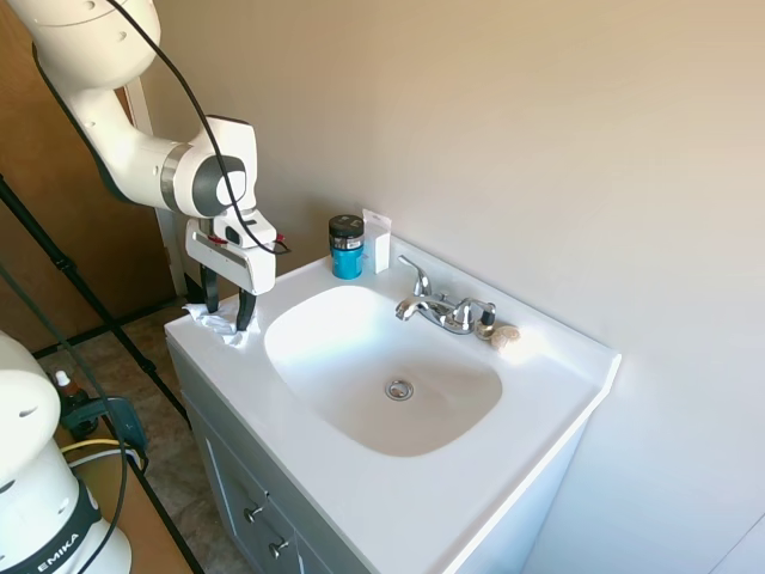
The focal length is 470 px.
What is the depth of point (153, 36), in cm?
45.2
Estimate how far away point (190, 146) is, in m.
0.624
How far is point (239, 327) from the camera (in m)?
0.808
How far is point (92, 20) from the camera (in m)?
0.400
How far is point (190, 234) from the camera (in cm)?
81.4
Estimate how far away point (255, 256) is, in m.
0.717
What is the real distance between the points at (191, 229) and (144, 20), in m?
0.415
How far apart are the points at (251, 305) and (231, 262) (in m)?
0.084
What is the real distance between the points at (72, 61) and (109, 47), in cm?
4.0
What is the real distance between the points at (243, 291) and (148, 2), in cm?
43.0
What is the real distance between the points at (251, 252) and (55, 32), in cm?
36.3
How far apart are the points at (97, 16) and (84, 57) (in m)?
0.044
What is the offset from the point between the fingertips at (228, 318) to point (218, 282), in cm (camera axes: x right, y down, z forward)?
-2.0, -6.4, 0.1
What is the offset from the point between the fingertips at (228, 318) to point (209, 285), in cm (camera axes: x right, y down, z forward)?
-3.0, -6.0, -1.1
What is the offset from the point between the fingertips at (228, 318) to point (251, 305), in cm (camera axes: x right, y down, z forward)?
5.4, -2.5, -4.8
